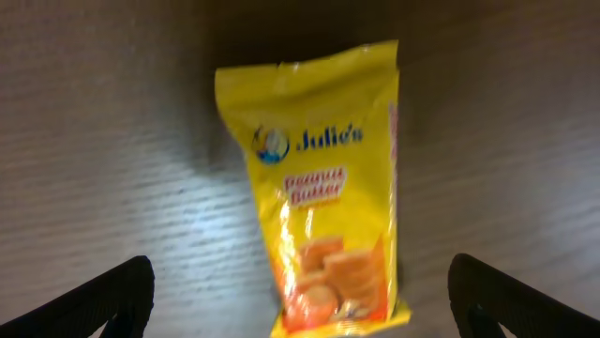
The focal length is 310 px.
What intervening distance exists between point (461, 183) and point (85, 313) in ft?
0.462

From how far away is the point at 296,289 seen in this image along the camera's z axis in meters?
0.121

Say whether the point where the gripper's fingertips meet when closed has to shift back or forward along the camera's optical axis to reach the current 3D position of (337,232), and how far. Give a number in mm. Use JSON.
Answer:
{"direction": "forward", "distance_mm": 21}

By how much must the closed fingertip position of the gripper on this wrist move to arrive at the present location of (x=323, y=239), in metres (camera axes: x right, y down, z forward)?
(0.010, -0.008, 0.021)

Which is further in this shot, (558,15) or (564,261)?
(564,261)

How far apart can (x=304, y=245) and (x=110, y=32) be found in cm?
10.5

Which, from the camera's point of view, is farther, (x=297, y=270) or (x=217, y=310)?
(x=217, y=310)

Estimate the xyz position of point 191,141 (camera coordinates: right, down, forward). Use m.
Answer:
(-0.043, -0.011, 0.123)

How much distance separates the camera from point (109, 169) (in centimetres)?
12.5

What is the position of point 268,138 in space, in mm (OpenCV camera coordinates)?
(-10, -10, 107)

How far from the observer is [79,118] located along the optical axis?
0.387 feet

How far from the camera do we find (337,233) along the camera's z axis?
115 mm

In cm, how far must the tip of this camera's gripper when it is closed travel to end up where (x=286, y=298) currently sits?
3.4

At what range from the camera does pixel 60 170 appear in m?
0.124

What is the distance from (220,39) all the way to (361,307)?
0.118 meters

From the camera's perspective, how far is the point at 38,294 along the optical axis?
143mm

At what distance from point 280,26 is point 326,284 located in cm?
10.0

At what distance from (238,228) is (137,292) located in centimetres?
5.3

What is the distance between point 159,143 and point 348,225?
0.082 m

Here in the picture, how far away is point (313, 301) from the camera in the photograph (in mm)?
123

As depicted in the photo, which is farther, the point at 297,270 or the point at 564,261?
the point at 564,261

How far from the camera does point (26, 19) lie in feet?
0.348

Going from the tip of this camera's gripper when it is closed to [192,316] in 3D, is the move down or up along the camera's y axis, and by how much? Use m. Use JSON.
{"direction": "down", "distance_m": 0.040}

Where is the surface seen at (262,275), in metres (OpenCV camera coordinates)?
(-0.016, 0.051, 0.145)

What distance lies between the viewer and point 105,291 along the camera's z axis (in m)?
0.076
